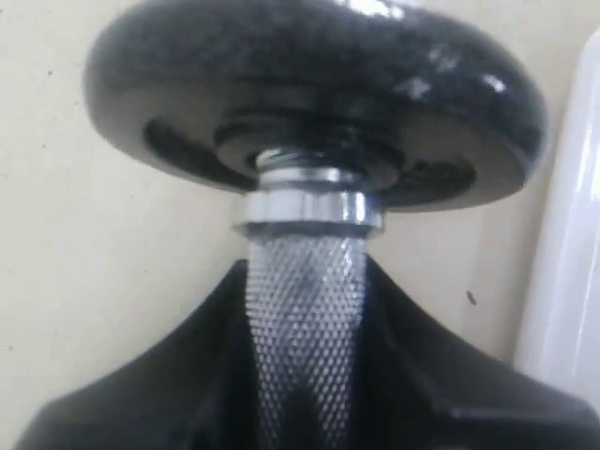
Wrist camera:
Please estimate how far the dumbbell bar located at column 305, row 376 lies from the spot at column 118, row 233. 10.4 cm
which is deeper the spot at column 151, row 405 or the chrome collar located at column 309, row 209 the chrome collar located at column 309, row 209
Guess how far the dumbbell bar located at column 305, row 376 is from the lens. 8.6 cm
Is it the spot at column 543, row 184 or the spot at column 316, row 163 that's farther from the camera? the spot at column 543, row 184
